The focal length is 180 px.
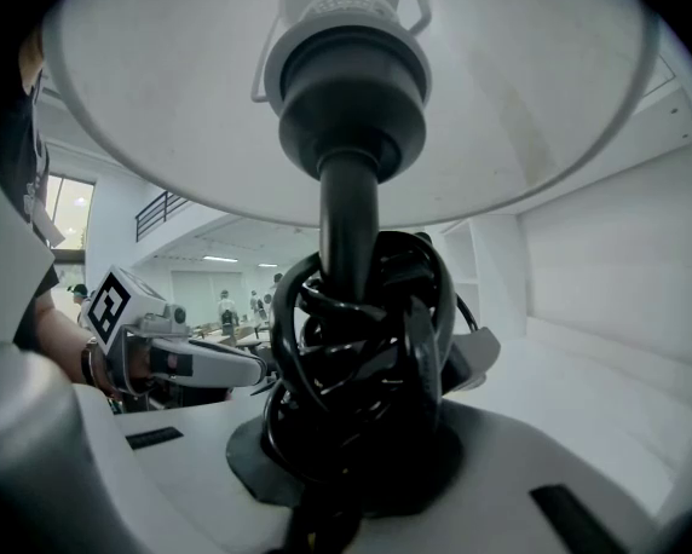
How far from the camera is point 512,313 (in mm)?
570

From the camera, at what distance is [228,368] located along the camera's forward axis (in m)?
0.14

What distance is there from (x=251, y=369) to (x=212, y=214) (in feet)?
11.29

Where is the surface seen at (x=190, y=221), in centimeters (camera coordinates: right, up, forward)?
(-278.4, 100.7, 267.5)

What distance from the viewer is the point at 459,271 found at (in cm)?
85.3

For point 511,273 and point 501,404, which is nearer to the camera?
point 501,404

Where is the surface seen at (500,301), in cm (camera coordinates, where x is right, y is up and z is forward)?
(60.2, -9.2, 57.8)

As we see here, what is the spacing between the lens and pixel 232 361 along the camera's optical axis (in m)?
0.14

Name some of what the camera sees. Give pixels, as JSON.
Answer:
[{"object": "lamp", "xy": [351, 192]}, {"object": "coiled black cord", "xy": [353, 338]}]

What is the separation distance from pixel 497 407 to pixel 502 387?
8.1 cm

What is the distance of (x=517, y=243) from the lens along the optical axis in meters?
0.57

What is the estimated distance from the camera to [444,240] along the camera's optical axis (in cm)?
86.4

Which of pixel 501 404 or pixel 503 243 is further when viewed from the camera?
pixel 503 243

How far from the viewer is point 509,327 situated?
1.871ft

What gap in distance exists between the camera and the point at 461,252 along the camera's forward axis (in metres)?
0.85

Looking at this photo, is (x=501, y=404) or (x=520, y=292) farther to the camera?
(x=520, y=292)

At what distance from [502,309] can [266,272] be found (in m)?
4.91

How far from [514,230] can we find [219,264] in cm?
578.9
